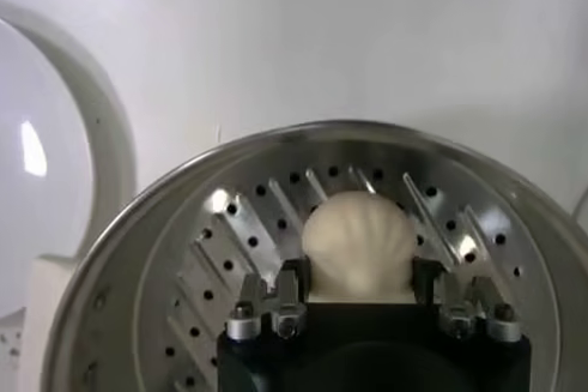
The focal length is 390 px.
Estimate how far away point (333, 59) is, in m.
0.381
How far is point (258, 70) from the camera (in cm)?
38.3
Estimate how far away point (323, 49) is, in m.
0.380
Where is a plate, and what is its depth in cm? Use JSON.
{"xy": [22, 149], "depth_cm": 39.0}
